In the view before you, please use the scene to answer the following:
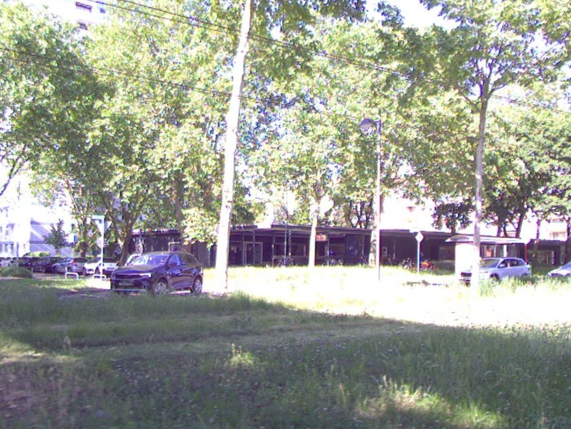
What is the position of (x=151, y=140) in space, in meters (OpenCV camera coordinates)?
(-9.88, -5.25, 43.87)

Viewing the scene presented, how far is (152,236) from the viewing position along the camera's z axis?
6374cm

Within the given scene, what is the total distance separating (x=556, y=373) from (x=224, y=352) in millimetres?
3710

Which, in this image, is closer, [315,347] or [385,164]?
[315,347]

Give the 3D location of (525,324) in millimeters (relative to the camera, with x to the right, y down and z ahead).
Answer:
(3261, 1463, 8821)

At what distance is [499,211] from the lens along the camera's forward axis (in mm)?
55047

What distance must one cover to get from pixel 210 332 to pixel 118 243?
6057 cm

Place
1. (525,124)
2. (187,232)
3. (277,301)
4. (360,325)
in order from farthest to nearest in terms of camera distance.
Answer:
(525,124) → (187,232) → (277,301) → (360,325)

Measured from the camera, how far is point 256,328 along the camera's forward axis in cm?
1051

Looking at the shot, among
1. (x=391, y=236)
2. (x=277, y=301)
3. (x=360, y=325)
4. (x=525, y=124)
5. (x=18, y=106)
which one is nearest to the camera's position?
(x=360, y=325)

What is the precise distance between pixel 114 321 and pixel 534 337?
22.3 ft

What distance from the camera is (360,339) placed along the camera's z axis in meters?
9.16

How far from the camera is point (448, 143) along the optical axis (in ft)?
141

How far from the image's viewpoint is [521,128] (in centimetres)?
5906

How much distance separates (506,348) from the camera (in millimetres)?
7944

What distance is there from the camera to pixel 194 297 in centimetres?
1539

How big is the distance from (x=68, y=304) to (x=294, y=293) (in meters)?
6.08

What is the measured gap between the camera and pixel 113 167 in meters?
41.8

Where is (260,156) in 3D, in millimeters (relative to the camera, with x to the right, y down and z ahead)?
(-1708, -3547, 39661)

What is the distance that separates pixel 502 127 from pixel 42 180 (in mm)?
43758

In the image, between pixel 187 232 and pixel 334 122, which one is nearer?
pixel 334 122

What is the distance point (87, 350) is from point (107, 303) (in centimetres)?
535

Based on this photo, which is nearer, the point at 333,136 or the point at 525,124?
the point at 333,136
